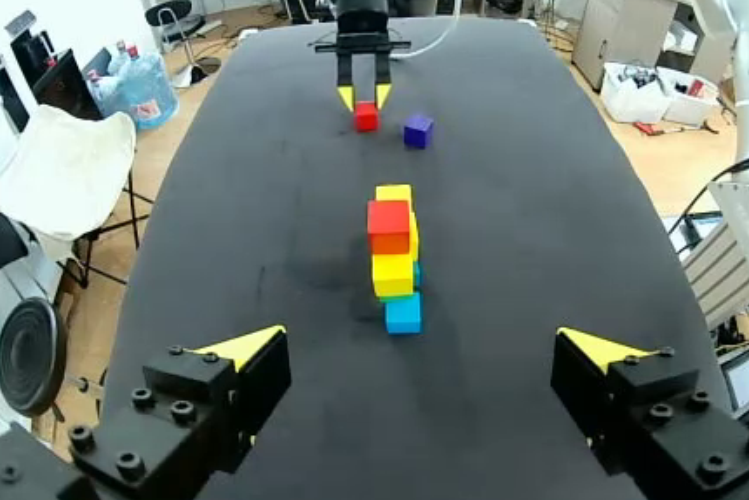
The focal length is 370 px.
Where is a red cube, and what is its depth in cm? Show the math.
Position in the image: (389, 216)
Edge pixels: (388, 201), (388, 253)
Size in pixels = 253 - 201 = 52 px
Actual size ≈ 3.9 cm
Distance from the camera = focal length × actual size / size in pixels = 370 × 3.9 / 52 = 27.8 cm
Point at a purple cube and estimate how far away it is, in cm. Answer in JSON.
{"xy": [420, 126], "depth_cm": 47.1}
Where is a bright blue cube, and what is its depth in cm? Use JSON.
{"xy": [404, 312], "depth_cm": 31.1}
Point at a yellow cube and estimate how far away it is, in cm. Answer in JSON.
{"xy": [392, 270], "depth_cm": 27.5}
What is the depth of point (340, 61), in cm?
48.8
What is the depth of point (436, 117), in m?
0.534
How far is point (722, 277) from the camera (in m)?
0.530
